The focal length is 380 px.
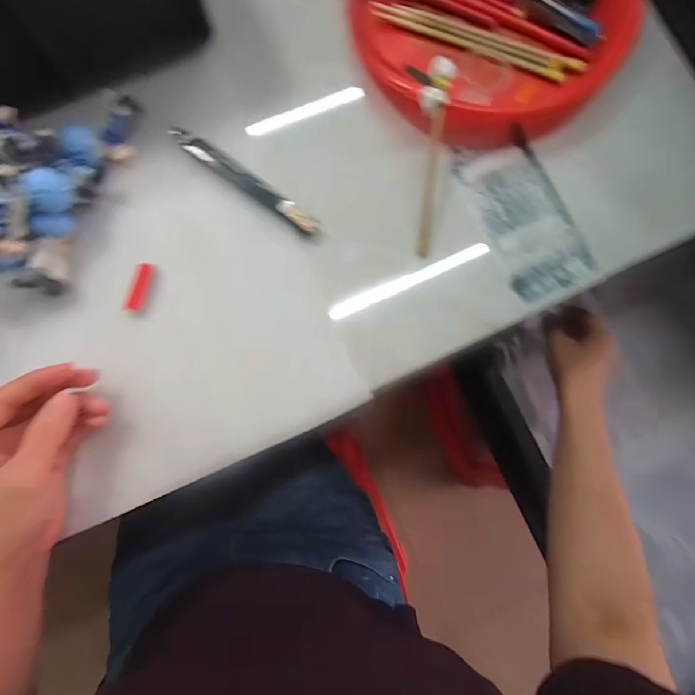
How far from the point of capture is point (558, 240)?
12.73 inches

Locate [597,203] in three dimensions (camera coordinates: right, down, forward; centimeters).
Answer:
(22.2, -12.8, 33.5)

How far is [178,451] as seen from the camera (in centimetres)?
27.5

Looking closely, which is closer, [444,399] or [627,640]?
[627,640]

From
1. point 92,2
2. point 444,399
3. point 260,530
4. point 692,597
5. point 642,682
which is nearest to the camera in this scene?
point 642,682

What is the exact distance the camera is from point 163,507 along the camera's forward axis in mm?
433

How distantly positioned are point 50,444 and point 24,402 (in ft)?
0.10

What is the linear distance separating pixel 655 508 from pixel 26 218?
755 mm

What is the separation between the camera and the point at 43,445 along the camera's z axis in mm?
227

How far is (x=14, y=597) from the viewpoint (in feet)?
0.74

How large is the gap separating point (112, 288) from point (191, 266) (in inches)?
2.34

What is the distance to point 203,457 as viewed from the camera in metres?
0.27

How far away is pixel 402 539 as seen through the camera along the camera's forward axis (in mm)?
997

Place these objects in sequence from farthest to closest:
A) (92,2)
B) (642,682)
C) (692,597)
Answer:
(692,597)
(92,2)
(642,682)

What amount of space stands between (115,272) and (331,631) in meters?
0.31

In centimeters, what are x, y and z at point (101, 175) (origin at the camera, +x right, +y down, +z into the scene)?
(-19.1, -13.4, 29.4)

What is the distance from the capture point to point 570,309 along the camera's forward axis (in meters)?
0.44

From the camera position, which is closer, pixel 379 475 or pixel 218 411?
pixel 218 411

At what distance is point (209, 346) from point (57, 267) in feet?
0.39

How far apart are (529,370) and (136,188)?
1.649ft

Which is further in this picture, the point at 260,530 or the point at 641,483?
the point at 641,483

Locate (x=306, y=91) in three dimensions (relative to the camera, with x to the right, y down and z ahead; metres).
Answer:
(-0.035, -0.221, 0.325)

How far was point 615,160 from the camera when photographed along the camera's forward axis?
339 millimetres
